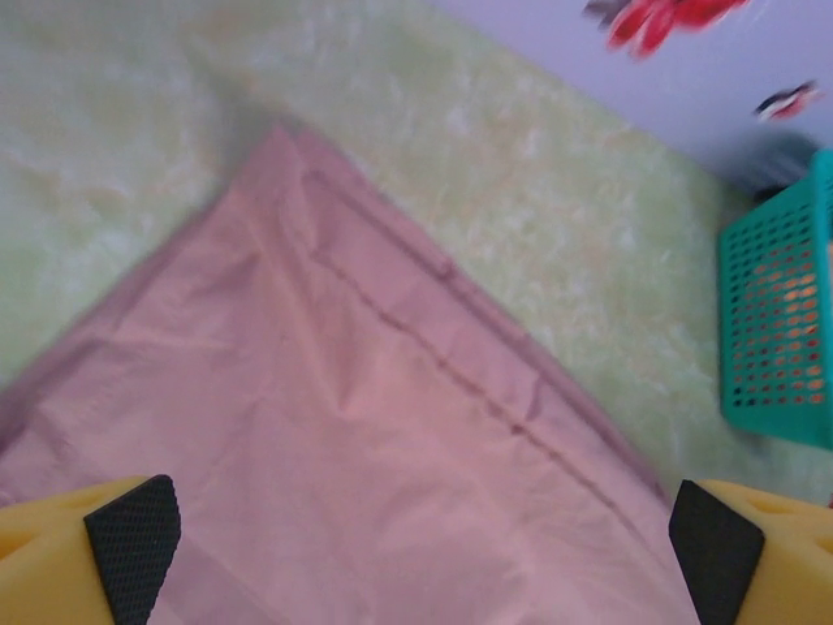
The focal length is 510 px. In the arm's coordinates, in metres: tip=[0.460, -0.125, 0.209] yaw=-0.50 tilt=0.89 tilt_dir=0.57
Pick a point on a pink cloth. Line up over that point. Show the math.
Pink cloth: at (378, 442)
Where the gripper would land: (232, 447)
Gap right in the image ≈ 0.082 m
Gap up in the image ≈ 0.004 m
Image right, in the arm's axes = (cos(yaw), sin(yaw)) = (cos(-0.50), sin(-0.50)) = (0.878, -0.479)
Image up, in the arm's axes = (-sin(yaw), cos(yaw)) = (0.479, 0.878)
Move = gap right * image right + gap up * image up = 0.082 * (0.878, -0.479) + 0.004 * (0.479, 0.878) = (0.074, -0.036) m
Goal = tip + move = (0.460, -0.125) + (0.074, -0.036) = (0.534, -0.161) m
Distance to move = sqrt(0.074^2 + (-0.036)^2) = 0.082 m
Already lined up (within 0.02 m)? 0.082 >= 0.02, so no
